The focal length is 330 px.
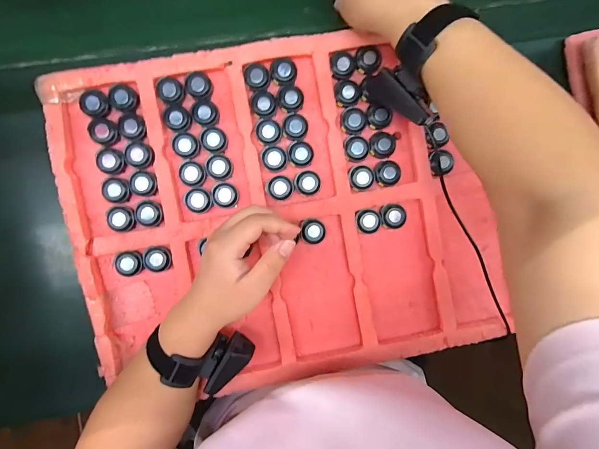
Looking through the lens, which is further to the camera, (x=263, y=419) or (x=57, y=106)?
(x=57, y=106)

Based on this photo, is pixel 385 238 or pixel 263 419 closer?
pixel 263 419

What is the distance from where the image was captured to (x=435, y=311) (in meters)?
0.397

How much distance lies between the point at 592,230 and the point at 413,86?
18.8 cm

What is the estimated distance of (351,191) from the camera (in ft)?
1.232

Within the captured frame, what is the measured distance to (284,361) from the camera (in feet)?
1.241

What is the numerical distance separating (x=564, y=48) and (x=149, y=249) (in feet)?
1.830

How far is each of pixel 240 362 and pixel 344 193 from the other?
0.707ft

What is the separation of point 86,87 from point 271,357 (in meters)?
0.367

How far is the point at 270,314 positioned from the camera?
382 mm

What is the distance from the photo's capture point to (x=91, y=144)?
37.4 cm

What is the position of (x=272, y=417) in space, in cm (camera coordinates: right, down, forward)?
(-2.4, 17.7, 29.8)

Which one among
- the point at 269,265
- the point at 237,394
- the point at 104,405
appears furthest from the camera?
the point at 237,394

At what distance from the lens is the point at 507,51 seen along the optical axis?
24.3 cm

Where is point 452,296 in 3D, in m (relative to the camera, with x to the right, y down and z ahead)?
(0.189, 0.089, 0.400)

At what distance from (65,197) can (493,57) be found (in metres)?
0.424

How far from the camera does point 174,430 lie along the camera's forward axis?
340 mm

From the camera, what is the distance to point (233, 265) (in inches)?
10.72

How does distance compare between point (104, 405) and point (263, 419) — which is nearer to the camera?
point (263, 419)

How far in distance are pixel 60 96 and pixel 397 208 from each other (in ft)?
1.287

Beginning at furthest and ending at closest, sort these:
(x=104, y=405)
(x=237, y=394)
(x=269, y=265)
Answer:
(x=237, y=394) > (x=104, y=405) > (x=269, y=265)

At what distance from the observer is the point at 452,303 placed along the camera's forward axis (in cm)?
39.3

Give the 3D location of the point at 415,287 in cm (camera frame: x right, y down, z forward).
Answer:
(14.2, 7.7, 39.7)
